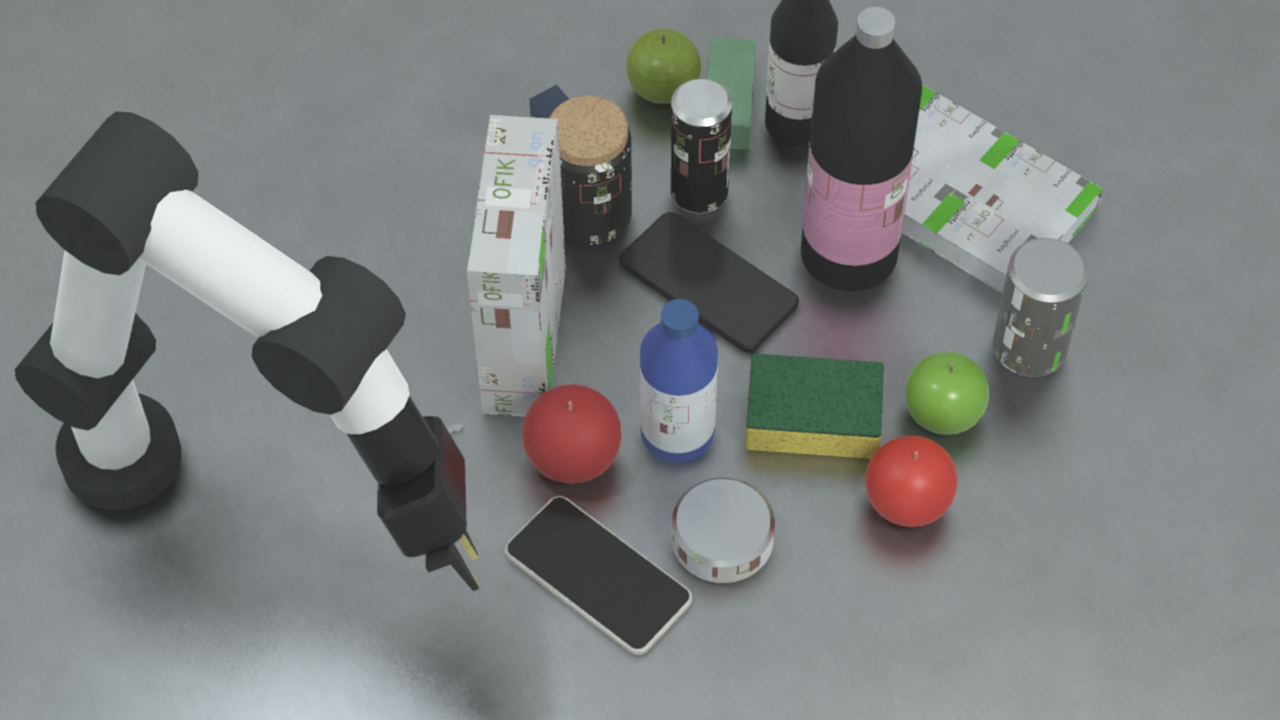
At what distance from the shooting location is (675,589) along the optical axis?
1.958m

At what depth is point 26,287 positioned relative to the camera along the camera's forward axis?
7.013 feet

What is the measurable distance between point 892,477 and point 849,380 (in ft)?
0.378

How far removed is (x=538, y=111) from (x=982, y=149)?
410mm

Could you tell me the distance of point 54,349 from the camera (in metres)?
1.856

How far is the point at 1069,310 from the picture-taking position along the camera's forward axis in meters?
2.000

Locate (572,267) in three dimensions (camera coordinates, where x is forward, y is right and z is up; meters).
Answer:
(2.147, -0.061, 0.083)

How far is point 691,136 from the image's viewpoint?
2.084 meters

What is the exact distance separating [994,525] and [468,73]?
0.674 meters

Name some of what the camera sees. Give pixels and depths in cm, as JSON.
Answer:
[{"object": "can", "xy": [723, 530], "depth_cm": 195.8}]

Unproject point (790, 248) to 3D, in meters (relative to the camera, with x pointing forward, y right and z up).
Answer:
(2.157, 0.136, 0.101)

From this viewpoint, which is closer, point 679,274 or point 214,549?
point 214,549

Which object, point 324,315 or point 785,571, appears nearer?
point 324,315

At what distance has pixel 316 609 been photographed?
1.959 meters

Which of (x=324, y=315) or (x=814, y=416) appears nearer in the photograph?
(x=324, y=315)

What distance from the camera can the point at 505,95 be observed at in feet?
7.405

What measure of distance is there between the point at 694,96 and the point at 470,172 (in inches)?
9.66

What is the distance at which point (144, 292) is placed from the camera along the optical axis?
2134 millimetres
